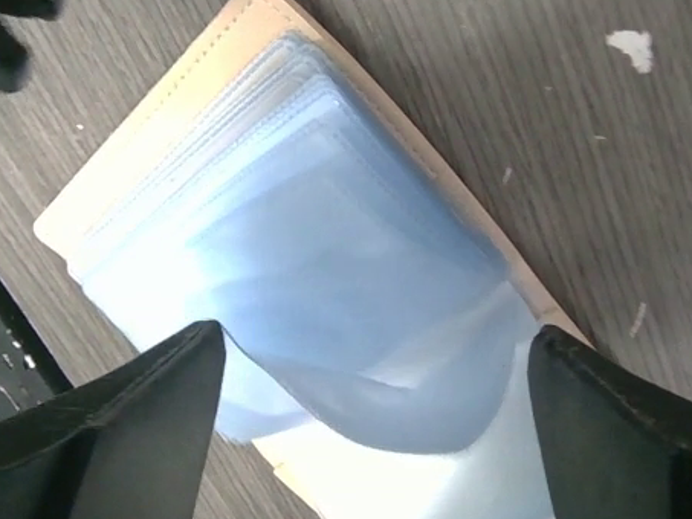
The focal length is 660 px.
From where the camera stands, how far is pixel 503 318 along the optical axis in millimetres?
156

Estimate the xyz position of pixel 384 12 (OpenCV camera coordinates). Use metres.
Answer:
(0.008, -0.053, 0.142)

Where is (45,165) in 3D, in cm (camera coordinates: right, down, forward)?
(-8.2, -2.6, 18.6)

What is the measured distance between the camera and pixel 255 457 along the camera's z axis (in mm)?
215

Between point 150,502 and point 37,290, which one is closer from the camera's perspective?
point 150,502

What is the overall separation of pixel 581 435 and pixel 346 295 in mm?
63

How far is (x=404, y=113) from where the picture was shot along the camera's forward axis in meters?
0.15

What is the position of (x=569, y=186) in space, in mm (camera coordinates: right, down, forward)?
(51, -16, 147)

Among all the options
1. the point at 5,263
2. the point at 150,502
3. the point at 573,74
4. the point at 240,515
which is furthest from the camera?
the point at 240,515

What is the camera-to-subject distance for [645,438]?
0.268ft

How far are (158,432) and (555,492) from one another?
0.07 metres

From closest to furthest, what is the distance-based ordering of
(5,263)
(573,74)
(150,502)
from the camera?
1. (150,502)
2. (573,74)
3. (5,263)

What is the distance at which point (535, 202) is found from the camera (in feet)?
0.49

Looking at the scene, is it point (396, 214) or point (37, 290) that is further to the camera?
point (37, 290)

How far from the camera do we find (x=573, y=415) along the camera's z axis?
0.364 feet

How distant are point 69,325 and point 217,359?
8.7cm

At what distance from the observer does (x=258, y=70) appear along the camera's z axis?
15.0cm

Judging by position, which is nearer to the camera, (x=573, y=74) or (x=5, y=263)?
(x=573, y=74)

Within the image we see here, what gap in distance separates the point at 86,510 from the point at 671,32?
13.1 cm

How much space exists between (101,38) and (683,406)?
0.15 metres

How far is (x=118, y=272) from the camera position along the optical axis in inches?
7.24

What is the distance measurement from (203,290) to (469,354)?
0.07 m

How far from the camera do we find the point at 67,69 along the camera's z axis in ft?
0.56
